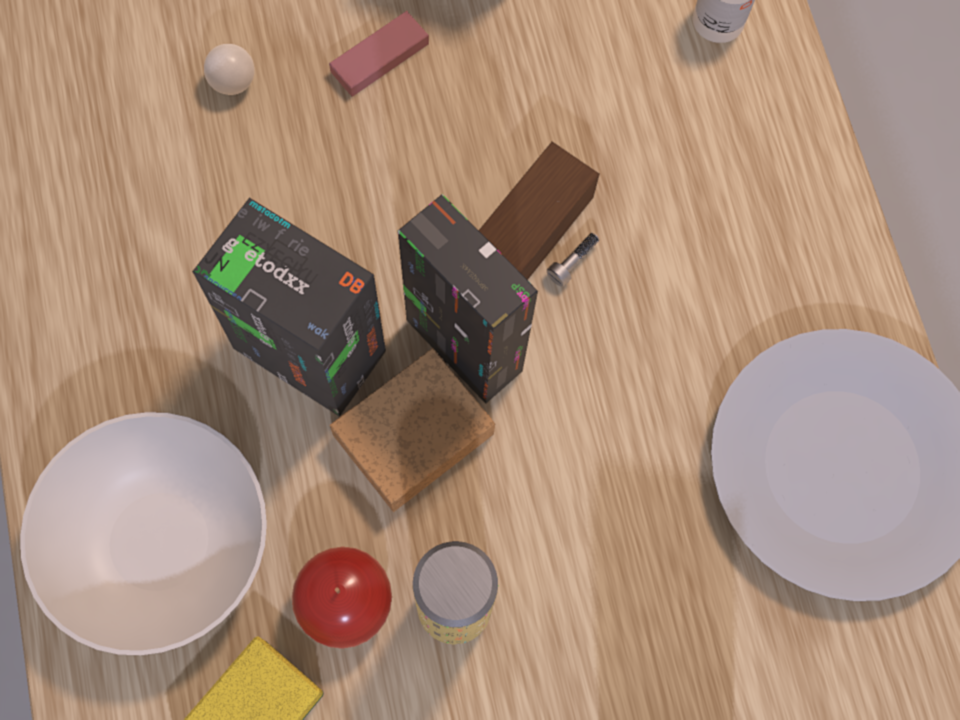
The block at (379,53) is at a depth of 101.7 cm.
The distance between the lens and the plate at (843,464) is 93.5 cm.
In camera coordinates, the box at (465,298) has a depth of 78.5 cm.
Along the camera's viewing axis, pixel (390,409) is 90.9 cm out.
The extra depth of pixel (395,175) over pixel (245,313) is 18.5 cm.
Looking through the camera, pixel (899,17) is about 196.7 cm away.
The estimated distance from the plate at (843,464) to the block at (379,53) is 48.7 cm.
